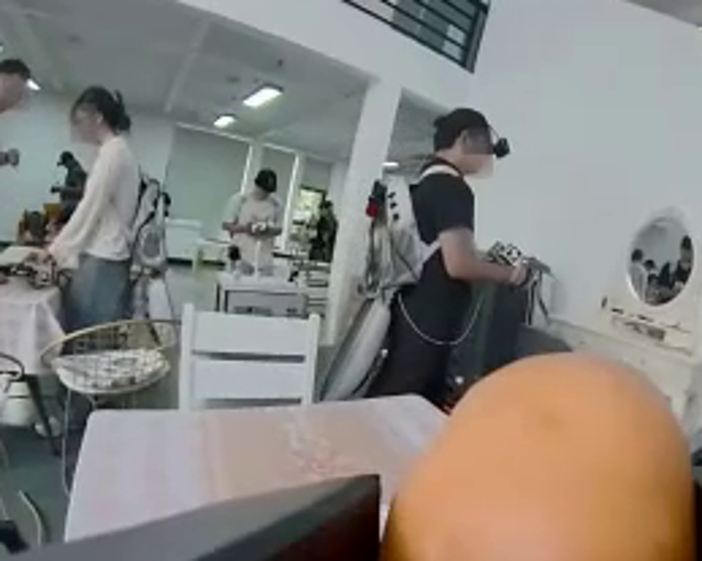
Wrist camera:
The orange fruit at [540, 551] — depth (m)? 0.05
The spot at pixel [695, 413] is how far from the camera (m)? 1.71
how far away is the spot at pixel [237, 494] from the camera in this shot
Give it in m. 0.59
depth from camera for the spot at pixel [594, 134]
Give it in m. 2.55
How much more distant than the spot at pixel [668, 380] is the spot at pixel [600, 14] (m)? 0.90
